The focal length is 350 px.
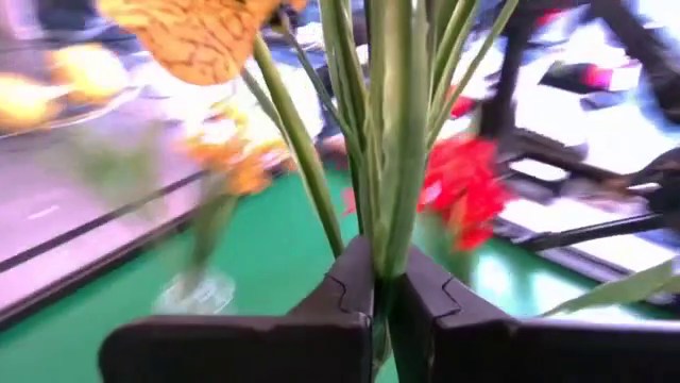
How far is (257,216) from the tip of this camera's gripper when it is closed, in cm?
54.5

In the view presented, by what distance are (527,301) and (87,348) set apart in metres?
0.60

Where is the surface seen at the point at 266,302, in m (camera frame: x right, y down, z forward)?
(-0.107, 0.150, 0.478)

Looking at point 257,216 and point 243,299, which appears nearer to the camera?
point 243,299

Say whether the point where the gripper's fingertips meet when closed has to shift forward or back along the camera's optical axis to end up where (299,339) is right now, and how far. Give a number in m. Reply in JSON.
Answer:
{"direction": "back", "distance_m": 0.075}

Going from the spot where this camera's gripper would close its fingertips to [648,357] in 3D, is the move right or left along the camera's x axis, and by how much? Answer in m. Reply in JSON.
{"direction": "right", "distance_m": 0.021}

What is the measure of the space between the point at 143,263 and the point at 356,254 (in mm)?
526

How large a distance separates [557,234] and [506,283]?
0.17 metres

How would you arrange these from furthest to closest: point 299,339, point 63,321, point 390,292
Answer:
point 63,321 → point 390,292 → point 299,339

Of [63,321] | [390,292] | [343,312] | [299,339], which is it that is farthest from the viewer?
[63,321]

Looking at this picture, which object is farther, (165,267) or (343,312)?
(165,267)

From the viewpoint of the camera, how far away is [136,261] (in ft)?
1.69

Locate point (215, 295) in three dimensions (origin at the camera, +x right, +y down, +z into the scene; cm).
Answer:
(-17.9, 14.0, 47.9)

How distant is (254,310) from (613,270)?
0.61 m

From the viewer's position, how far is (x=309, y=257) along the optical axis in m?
0.56

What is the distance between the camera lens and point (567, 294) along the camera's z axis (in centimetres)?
54.5

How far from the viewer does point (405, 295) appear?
72 millimetres

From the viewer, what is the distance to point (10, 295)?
1.478ft

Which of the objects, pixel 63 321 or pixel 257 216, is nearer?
pixel 63 321

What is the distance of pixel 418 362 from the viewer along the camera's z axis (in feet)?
0.21

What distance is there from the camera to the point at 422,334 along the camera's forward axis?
6.1 centimetres

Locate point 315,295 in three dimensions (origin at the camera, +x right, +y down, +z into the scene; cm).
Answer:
(-0.6, 2.0, 6.8)

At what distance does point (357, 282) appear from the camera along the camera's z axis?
0.242 ft

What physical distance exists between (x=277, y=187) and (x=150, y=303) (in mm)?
324

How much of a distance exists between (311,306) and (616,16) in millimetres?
530

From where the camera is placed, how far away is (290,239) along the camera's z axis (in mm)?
586

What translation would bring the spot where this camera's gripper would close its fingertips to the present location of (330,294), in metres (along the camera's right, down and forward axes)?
(-0.013, 0.001, -0.041)
